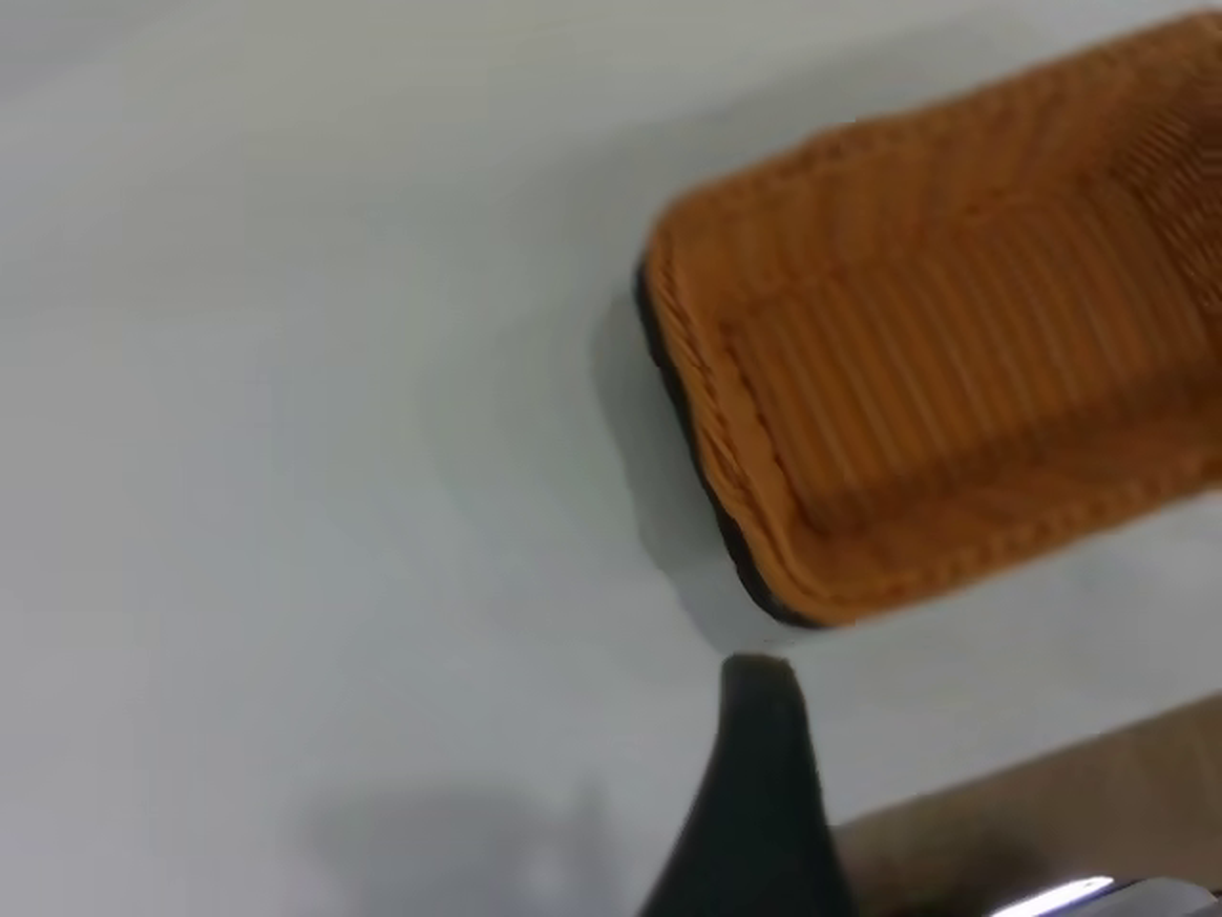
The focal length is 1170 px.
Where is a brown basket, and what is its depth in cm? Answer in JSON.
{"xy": [940, 319], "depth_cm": 58.1}
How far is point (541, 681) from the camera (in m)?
0.583
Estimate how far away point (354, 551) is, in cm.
58.8
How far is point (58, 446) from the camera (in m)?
0.585
